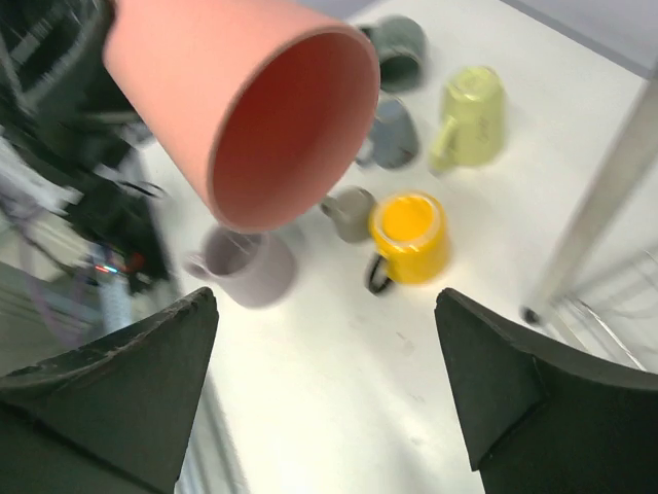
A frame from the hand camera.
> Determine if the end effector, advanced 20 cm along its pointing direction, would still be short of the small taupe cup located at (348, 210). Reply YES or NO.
YES.
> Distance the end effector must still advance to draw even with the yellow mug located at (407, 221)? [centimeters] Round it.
22 cm.
